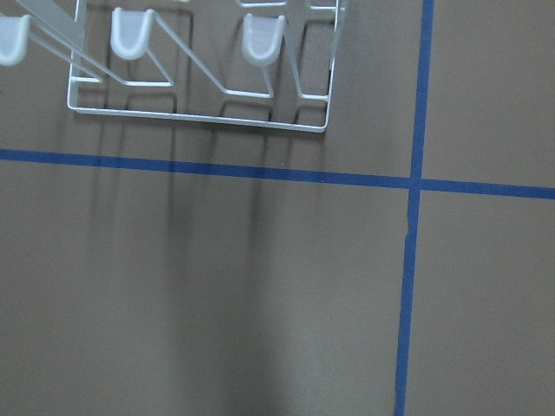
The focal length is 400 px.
Compute the depth of the spot at <284, 61> in camera coordinates. I need it in cm. Digits only.
35.7
What's the distance from my viewpoint to the spot at <63, 146>, in cm? Digits only.
36.2
If I'm looking through this camera, how far away is the spot at <55, 244>, in cm? Digits only.
36.0
Depth estimate for the spot at <192, 224>, please. I need it in cm. Digits only.
35.7
What distance is the spot at <345, 87> from the camera at, in cm? Digits only.
35.5
Estimate the distance from the camera to the spot at <60, 235>. I need it in cm. Digits only.
36.0
what is distance of the spot at <470, 399> to the camera
I need it in cm. Digits only.
34.6
